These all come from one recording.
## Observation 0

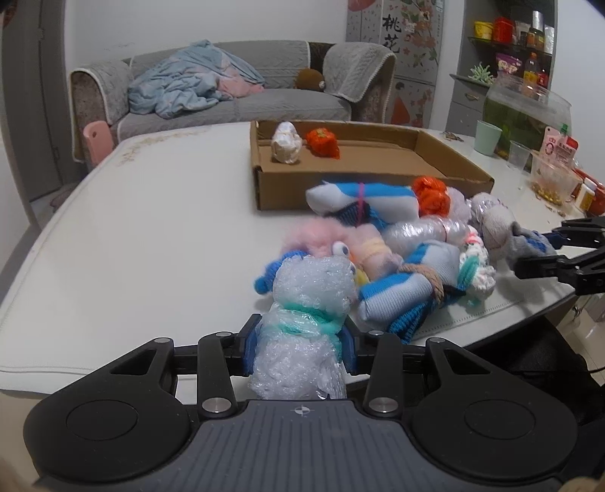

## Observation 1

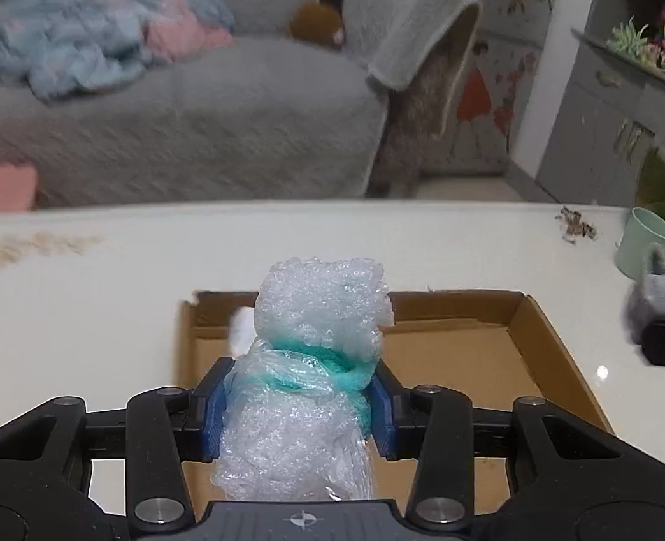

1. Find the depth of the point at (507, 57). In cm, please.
145.0
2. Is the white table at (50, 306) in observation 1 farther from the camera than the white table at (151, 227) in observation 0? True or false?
true
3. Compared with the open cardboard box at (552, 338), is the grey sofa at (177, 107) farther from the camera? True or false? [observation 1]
true
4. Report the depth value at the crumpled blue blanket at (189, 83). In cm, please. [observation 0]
106.2
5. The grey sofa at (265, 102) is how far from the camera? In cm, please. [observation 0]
117.5
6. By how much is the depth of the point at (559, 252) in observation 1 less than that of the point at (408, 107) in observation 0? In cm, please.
89.7
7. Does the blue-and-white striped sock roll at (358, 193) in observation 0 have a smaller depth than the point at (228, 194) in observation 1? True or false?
true
